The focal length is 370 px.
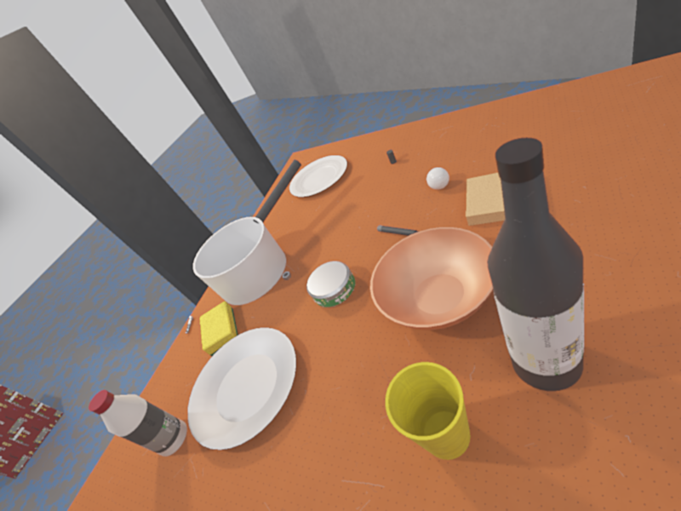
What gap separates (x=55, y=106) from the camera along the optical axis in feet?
4.962

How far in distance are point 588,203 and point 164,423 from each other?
0.740m

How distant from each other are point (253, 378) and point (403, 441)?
0.911 feet

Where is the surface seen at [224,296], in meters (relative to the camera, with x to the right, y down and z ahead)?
(-0.241, 0.086, 0.763)

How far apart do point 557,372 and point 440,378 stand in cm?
12.0

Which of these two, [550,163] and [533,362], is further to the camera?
[550,163]

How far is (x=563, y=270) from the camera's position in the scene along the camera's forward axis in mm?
294

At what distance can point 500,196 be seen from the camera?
63.0 centimetres

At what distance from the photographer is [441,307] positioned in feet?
1.811

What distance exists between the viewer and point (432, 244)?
607mm

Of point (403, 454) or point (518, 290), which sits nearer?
point (518, 290)

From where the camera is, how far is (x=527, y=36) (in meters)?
2.344

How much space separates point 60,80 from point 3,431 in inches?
72.65

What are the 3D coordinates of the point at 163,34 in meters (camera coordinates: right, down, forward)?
(-1.045, -1.307, 2.176)

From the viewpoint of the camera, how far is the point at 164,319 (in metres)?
2.445

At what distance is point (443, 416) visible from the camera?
0.445 metres
